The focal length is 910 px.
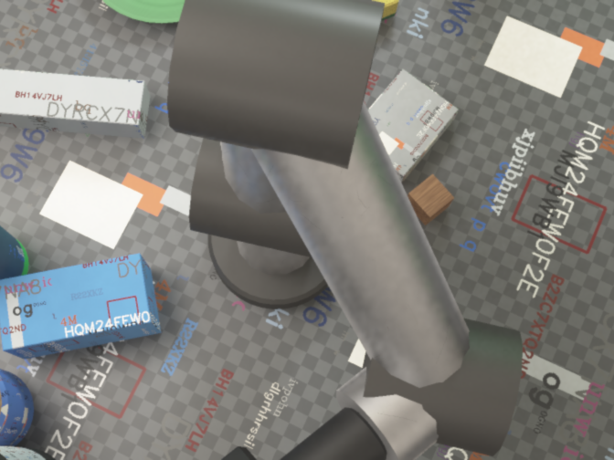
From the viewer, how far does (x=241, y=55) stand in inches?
19.71

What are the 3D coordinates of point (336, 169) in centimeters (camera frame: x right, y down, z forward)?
(1.8, -3.7, 55.2)

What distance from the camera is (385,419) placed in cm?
66.8

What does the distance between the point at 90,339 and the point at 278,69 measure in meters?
0.423

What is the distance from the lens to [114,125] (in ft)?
2.935

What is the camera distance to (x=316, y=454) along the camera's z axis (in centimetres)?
67.0

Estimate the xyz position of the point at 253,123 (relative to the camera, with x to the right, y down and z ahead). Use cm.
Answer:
(-3.1, -6.1, 51.7)

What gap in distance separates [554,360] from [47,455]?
48.6 cm

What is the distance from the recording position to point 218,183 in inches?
26.02

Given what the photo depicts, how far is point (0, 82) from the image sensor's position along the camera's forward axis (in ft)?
2.937

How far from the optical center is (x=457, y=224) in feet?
2.984

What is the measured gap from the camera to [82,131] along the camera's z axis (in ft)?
3.021

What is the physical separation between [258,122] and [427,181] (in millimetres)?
399

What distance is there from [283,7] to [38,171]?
487 mm

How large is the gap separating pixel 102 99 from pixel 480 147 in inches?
15.08

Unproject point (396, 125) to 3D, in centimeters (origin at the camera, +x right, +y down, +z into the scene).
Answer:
(8.9, -10.4, 90.4)

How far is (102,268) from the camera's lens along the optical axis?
32.29 inches
